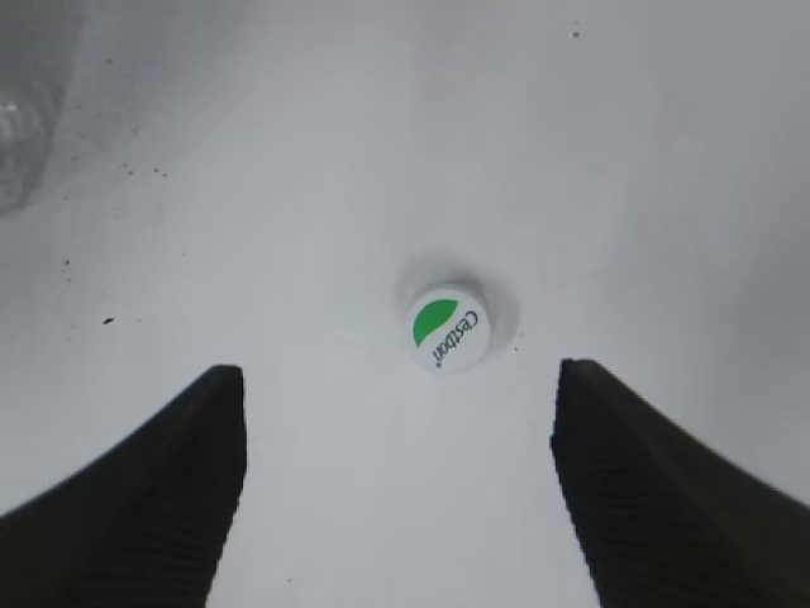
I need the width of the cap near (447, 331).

about 26 mm

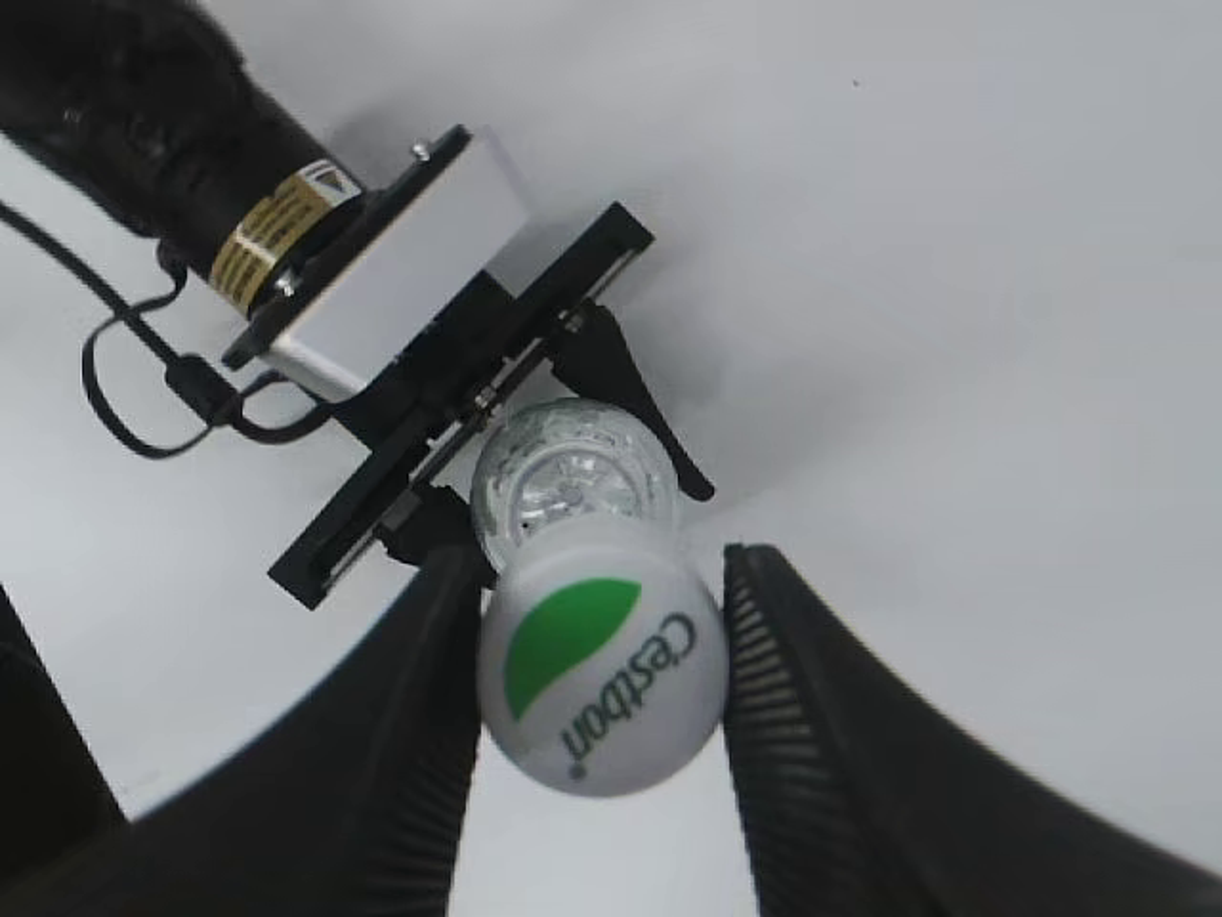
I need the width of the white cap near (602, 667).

about 29 mm

